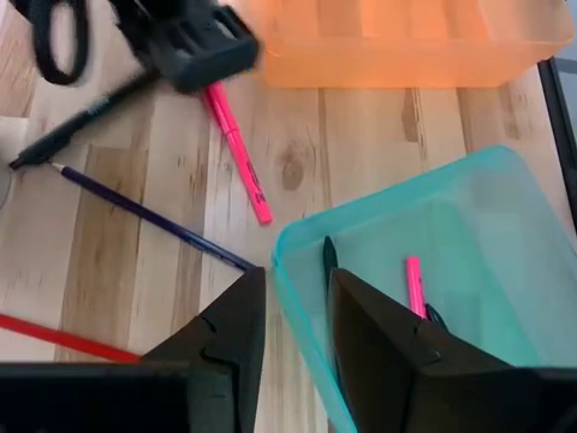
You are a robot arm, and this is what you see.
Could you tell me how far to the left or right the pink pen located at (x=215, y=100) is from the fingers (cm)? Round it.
Left 5 cm
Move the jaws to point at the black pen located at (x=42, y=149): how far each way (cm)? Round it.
Left 17 cm, then up 1 cm
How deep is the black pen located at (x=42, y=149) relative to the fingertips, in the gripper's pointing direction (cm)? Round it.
18 cm
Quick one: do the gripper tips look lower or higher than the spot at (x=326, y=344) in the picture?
Higher
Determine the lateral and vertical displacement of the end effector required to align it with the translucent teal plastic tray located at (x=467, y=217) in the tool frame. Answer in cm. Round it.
Right 15 cm, then down 5 cm
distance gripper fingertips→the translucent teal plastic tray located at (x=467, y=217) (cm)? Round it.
26 cm
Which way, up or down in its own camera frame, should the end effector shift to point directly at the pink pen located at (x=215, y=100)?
Up
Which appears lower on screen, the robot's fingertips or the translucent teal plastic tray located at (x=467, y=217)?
The robot's fingertips
